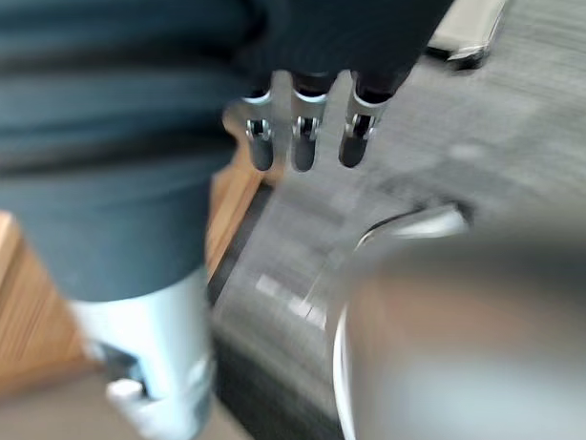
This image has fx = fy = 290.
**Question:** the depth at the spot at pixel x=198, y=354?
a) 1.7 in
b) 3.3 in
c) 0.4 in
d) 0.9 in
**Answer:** b)

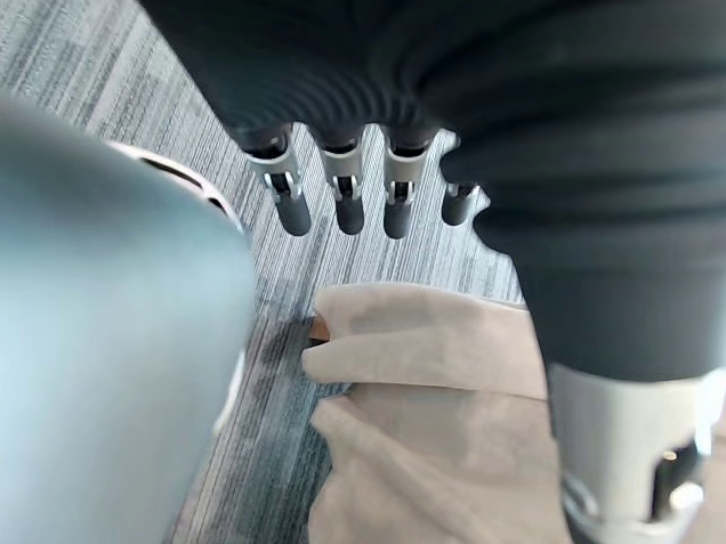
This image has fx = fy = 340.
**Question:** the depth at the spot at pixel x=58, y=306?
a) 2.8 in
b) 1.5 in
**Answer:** a)

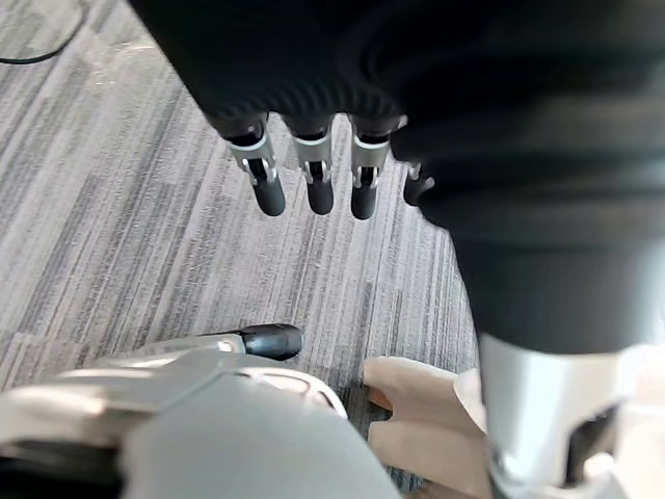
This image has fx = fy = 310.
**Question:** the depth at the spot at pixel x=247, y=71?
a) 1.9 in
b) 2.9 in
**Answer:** b)

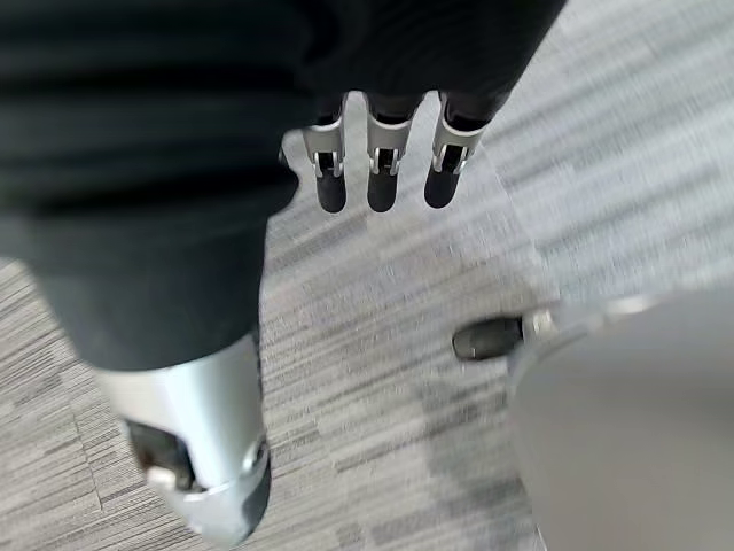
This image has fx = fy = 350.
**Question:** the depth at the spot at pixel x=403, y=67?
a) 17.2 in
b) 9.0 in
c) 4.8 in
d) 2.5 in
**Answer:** d)

